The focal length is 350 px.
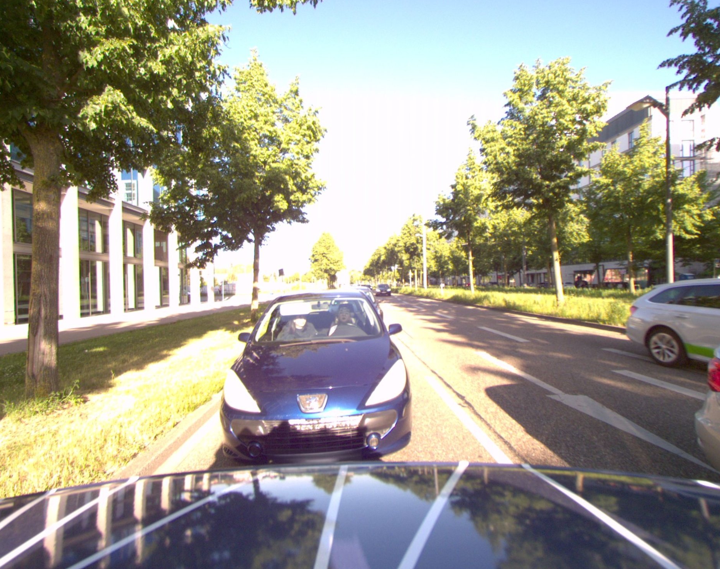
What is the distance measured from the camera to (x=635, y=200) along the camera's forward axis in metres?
23.5

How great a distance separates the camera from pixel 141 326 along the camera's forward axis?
15.6 metres

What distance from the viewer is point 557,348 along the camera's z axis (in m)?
8.50

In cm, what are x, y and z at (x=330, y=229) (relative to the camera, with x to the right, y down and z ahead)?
(-567, -1023, 6475)

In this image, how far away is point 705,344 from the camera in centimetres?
527

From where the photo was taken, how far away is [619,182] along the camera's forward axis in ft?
81.4

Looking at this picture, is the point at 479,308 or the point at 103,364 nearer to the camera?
the point at 103,364

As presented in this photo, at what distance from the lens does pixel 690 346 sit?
551cm

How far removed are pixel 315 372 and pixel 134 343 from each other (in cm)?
944

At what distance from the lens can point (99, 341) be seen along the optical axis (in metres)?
10.9

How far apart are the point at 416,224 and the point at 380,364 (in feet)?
140

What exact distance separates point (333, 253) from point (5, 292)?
4229 cm

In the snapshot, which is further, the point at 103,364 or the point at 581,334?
the point at 581,334

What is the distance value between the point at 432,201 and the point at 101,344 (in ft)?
67.1

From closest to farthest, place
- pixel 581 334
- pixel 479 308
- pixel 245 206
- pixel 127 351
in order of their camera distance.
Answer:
pixel 127 351, pixel 581 334, pixel 245 206, pixel 479 308

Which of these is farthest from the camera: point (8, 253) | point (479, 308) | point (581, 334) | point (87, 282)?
point (87, 282)

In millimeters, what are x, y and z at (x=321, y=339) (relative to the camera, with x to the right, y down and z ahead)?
(-631, 882, 5648)

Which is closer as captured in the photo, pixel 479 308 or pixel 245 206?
pixel 245 206

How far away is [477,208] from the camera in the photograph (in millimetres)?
24611

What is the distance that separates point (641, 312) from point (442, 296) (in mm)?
22342

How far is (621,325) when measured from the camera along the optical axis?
6.79m

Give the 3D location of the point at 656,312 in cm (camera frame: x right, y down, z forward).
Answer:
(496, 47, 612)

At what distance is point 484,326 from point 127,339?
11.9 meters
